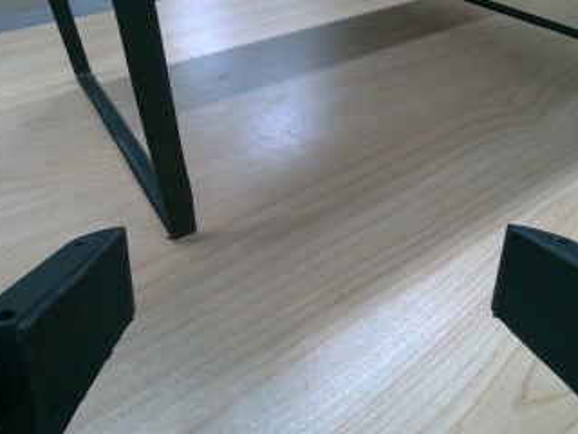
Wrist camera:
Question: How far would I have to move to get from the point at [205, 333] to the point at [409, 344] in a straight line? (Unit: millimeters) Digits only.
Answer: 62

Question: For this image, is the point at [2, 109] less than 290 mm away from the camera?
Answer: Yes.

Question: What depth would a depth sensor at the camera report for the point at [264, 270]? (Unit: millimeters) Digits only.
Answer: 137

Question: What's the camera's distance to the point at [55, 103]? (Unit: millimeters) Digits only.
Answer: 215

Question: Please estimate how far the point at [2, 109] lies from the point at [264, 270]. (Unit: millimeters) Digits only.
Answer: 185

